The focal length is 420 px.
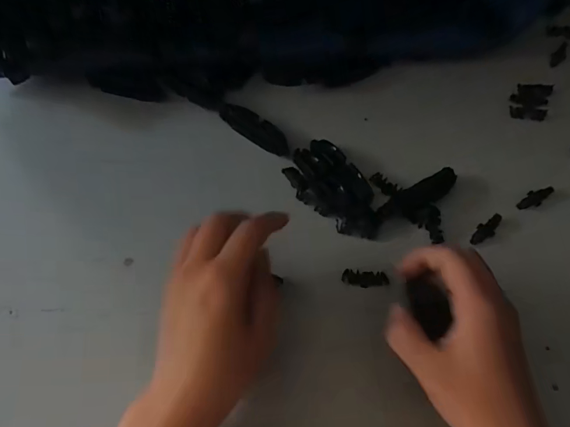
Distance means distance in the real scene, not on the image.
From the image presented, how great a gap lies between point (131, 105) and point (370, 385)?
33.5cm

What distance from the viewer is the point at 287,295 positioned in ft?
1.069

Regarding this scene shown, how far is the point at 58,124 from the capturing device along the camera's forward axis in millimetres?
390

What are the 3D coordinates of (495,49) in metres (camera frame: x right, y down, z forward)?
(0.241, -0.188, 0.479)

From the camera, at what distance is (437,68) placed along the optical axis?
470mm

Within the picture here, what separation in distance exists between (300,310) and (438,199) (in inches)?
6.06

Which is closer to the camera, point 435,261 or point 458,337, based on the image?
point 458,337

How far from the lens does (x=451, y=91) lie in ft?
1.448

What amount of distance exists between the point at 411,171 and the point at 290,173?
108 mm

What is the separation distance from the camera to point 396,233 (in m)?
0.355

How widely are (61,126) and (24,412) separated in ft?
0.789

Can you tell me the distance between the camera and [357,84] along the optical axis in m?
0.447

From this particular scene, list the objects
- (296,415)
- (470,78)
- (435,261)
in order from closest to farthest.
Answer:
(435,261) < (296,415) < (470,78)

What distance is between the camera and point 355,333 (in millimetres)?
328

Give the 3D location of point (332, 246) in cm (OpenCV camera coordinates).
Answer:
(3.9, 2.7, 34.6)

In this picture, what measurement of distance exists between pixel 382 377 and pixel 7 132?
0.394 m

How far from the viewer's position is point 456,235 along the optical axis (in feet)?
1.146

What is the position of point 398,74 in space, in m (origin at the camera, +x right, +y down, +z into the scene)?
(0.124, -0.152, 0.458)

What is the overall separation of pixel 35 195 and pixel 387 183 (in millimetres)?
297

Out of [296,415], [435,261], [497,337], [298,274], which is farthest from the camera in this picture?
[298,274]

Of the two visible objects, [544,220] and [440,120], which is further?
[440,120]

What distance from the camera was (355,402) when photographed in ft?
1.010
